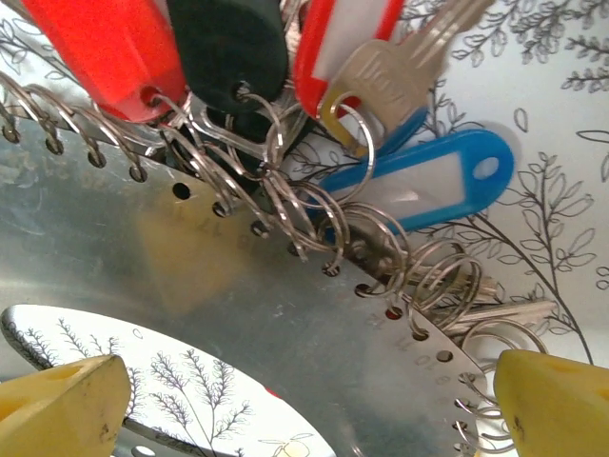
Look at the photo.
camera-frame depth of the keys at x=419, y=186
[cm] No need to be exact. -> 9 cm
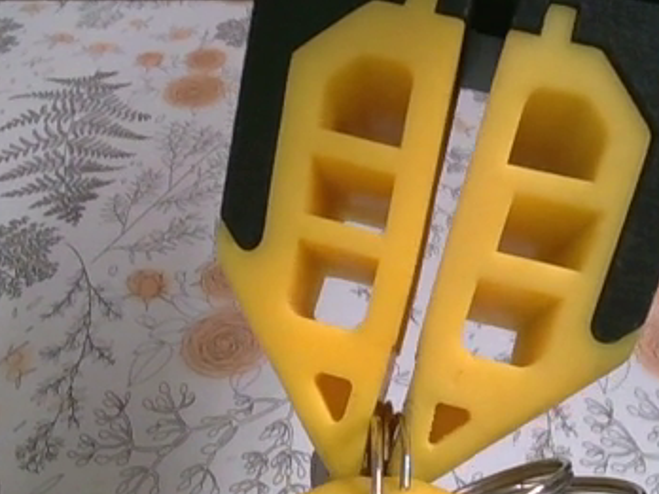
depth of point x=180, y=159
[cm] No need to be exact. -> 44 cm
